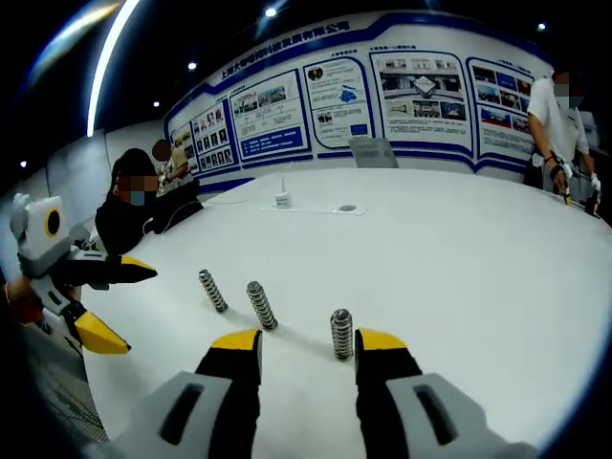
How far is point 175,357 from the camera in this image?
15.3 cm

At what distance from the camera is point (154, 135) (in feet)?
10.320

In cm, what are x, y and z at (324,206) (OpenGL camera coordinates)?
(3.7, 7.7, -50.3)

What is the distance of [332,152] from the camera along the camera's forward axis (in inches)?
83.77

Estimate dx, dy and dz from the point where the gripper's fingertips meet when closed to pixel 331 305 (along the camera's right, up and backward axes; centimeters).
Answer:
(1.9, -1.3, -8.4)

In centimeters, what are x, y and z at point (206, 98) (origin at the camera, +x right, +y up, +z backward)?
(-172.2, 228.8, -243.0)

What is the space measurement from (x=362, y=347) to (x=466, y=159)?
2.227 meters

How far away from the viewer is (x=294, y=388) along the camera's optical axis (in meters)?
0.128

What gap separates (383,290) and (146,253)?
1.866 ft

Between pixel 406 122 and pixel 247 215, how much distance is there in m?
1.879

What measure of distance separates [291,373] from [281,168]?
2.629 metres

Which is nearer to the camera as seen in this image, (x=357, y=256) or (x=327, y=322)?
(x=327, y=322)

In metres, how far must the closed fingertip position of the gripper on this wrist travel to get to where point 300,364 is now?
0.056

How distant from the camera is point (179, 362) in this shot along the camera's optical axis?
0.482ft

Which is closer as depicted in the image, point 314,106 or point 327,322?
point 327,322

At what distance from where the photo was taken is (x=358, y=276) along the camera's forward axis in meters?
0.246

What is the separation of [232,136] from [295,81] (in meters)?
1.283

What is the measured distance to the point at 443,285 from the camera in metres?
0.199

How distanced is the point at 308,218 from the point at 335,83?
79.77 inches

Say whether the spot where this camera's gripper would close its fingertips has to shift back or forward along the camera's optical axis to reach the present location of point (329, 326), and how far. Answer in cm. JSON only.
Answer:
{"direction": "forward", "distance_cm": 5.9}

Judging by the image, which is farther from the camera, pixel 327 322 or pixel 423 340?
pixel 327 322

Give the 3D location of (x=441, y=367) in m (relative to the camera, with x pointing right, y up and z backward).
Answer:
(0.110, -0.110, -0.114)

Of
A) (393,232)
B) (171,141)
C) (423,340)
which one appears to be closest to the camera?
(423,340)

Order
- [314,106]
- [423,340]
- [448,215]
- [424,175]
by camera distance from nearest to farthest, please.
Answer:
1. [423,340]
2. [448,215]
3. [424,175]
4. [314,106]

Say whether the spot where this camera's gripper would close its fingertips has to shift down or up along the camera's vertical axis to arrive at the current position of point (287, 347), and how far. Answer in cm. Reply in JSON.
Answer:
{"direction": "down", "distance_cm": 4.2}

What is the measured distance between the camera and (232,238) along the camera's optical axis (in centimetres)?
40.8

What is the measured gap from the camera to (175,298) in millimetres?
244
